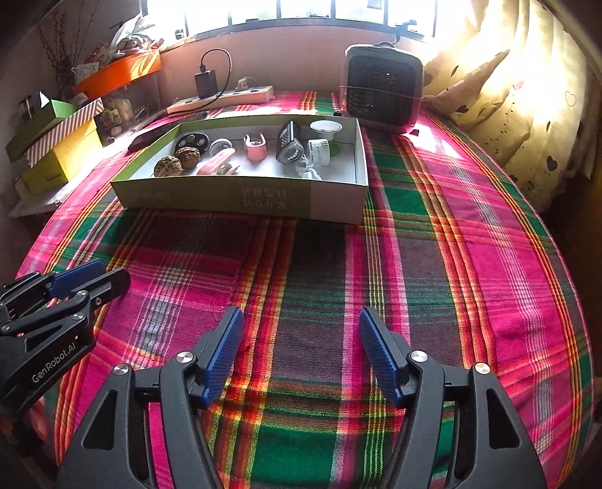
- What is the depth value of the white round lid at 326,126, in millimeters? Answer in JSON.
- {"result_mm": 216}
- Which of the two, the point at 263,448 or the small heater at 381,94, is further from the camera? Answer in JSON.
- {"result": "small heater at 381,94"}
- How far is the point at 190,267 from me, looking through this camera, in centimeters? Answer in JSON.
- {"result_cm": 15.0}
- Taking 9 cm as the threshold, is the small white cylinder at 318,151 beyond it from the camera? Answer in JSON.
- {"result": true}
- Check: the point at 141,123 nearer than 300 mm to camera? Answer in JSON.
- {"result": false}
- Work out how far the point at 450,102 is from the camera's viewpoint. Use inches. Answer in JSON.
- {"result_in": 14.9}
